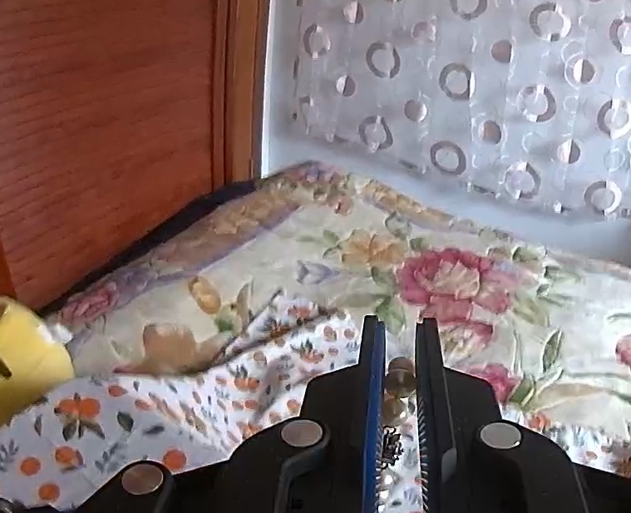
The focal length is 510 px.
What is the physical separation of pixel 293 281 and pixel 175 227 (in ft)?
1.117

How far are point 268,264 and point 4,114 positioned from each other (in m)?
0.623

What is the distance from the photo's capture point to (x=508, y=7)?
1.638 m

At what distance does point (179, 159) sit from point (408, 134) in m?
1.140

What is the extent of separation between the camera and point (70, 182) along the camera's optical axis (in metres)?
0.956

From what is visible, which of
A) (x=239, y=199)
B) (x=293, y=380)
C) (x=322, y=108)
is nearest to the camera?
(x=293, y=380)

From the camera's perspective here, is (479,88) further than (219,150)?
Yes

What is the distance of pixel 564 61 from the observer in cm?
162.3

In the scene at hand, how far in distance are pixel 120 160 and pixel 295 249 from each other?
17.52 inches

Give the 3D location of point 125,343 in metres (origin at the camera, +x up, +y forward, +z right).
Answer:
(-0.149, 0.815, -0.321)

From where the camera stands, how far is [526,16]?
1.618 m

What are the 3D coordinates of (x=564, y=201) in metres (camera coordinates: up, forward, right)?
(0.208, 1.855, 0.985)

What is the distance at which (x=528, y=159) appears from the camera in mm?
1860

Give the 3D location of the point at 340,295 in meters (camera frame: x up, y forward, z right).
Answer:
(-0.081, 1.063, 0.051)

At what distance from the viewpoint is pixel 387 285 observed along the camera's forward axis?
1.107 metres

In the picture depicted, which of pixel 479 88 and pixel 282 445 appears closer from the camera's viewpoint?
pixel 282 445

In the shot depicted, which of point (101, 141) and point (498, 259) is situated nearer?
point (101, 141)

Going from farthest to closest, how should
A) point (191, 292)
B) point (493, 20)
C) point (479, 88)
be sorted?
1. point (479, 88)
2. point (493, 20)
3. point (191, 292)

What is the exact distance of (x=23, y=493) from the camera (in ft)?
1.152

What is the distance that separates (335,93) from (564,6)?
103.9cm

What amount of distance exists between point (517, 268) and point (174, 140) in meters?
0.885

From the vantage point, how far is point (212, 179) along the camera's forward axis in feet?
4.542

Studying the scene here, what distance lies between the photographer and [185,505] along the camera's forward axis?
0.249 feet
